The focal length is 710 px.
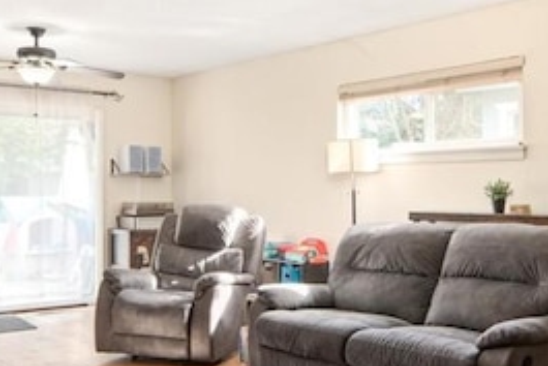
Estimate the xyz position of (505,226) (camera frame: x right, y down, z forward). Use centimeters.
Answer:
(122, 23, 359)

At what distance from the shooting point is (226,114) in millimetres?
6818

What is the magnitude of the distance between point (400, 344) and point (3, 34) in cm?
400

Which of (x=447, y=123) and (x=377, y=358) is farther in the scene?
(x=447, y=123)

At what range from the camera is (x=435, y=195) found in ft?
15.3

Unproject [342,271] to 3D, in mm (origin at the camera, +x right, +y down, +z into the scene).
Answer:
(424, 544, 4261)

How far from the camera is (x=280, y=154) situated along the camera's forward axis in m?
6.11

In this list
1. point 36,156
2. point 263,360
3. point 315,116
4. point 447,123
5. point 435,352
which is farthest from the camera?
point 36,156

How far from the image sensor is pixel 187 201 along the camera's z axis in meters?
7.41

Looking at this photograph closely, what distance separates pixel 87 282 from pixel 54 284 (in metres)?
0.31

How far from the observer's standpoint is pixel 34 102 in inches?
266

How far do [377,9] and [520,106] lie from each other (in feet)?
3.69

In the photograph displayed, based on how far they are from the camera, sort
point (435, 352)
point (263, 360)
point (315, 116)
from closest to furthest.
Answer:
point (435, 352) → point (263, 360) → point (315, 116)

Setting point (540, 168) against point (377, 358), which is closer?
point (377, 358)

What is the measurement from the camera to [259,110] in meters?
6.38

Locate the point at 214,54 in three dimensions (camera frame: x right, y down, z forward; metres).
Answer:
(-0.50, -1.11, 6.26)

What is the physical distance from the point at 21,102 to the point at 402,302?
4.36m

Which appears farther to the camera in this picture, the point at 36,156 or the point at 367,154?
the point at 36,156

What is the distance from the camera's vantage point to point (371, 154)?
16.0 feet

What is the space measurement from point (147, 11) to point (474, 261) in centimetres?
268

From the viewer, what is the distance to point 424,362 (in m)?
2.99

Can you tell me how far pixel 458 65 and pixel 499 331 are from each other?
223cm

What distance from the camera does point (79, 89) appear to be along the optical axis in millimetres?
7003
